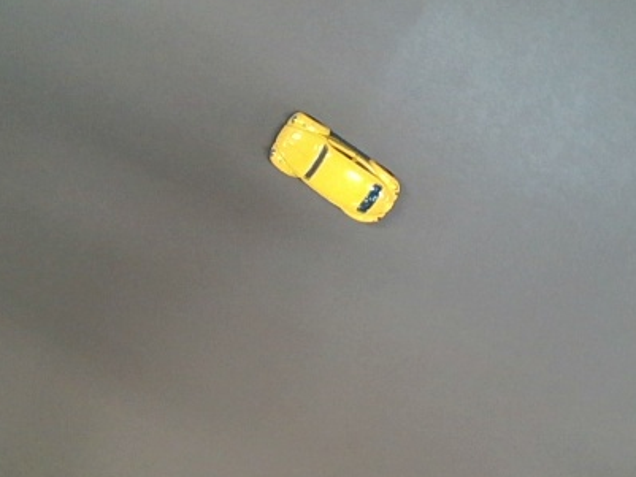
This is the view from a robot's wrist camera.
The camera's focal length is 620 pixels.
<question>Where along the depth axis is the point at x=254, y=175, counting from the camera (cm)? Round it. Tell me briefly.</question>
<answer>Approximately 51 centimetres.</answer>
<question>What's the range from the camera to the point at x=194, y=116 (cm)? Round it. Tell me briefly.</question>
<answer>Somewhere near 51 centimetres.</answer>
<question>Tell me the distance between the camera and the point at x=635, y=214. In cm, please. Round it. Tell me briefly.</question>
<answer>The depth is 49 centimetres.</answer>
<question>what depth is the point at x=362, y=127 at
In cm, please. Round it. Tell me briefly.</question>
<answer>It's about 49 centimetres away.</answer>
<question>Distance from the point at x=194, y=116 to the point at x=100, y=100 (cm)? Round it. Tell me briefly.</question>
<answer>Looks like 8 centimetres.</answer>
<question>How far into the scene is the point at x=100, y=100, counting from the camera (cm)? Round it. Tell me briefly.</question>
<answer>It's about 51 centimetres away.</answer>
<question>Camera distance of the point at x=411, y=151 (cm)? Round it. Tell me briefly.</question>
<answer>49 centimetres, roughly.</answer>
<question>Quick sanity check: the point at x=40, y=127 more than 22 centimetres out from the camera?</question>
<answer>Yes.</answer>
